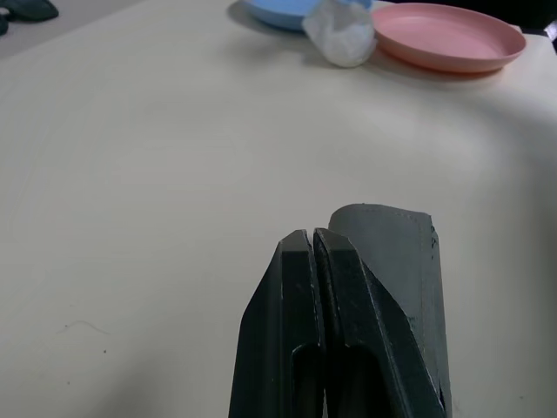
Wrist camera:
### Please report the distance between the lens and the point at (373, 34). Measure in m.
about 0.357 m

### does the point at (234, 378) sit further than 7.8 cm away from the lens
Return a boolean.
false

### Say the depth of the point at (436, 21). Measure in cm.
about 48.3 cm

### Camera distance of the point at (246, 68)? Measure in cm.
about 36.6 cm

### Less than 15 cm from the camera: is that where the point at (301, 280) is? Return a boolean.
true

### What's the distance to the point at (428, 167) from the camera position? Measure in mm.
about 261 mm

